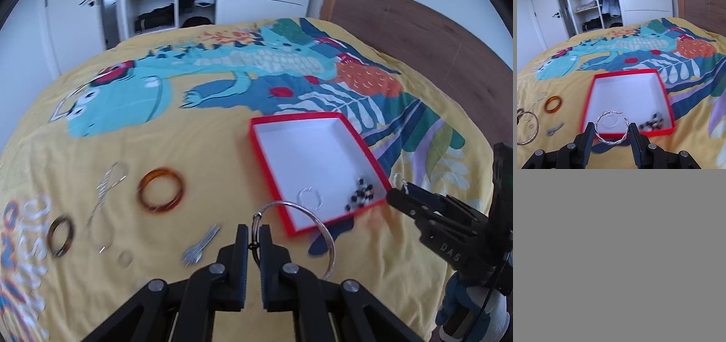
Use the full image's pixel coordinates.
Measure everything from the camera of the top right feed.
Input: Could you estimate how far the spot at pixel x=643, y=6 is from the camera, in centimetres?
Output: Approx. 119.3 centimetres
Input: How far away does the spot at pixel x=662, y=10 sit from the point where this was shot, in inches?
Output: Approx. 48.0 inches
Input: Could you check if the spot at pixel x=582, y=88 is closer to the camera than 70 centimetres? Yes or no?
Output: Yes
